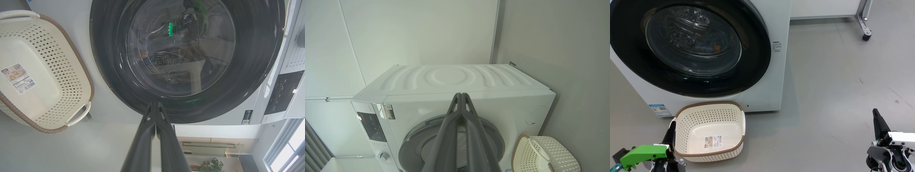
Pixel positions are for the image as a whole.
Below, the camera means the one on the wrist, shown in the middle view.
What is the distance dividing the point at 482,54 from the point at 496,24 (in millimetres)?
256

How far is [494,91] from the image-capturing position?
1.645 ft

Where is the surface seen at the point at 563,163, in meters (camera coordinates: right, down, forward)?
(0.402, 0.262, 0.423)

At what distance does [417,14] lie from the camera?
0.815 metres

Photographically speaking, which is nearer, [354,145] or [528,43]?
[528,43]

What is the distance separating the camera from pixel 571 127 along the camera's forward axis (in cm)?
44.4

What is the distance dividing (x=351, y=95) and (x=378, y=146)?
2.503ft

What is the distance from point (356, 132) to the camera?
3.617ft

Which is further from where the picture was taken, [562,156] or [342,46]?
[342,46]

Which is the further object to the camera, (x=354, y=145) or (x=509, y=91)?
(x=354, y=145)

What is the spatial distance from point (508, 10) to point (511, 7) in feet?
0.134

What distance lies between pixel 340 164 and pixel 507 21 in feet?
7.008

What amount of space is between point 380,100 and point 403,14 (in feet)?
2.308

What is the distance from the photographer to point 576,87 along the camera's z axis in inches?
16.90

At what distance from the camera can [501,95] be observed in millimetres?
473

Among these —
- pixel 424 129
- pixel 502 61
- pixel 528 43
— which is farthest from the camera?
pixel 502 61

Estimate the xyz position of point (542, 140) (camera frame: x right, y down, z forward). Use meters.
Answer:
(0.390, 0.208, 0.521)

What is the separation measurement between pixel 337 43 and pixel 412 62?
0.539 m

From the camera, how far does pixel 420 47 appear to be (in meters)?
0.912

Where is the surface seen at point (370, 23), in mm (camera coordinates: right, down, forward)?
(-612, -501, 785)

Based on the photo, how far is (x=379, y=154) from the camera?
0.512 m

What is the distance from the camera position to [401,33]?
0.848 m

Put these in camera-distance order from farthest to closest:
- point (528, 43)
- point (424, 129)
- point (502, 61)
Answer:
1. point (502, 61)
2. point (528, 43)
3. point (424, 129)
